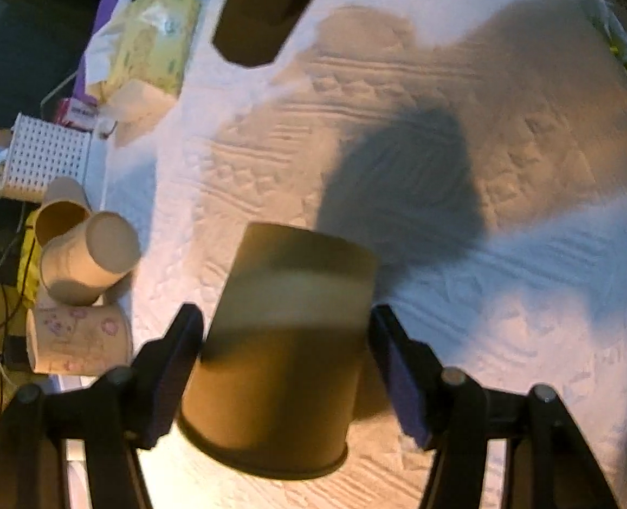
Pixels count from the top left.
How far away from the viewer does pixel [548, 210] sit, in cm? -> Approx. 10.4cm.
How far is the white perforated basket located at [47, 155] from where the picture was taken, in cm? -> Approx. 30.7cm.
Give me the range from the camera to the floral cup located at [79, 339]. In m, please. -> Approx. 0.209m.
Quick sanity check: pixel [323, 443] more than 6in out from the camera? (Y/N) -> N.
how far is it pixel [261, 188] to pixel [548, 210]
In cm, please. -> Approx. 14.4cm.
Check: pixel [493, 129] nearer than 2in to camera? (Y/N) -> N.
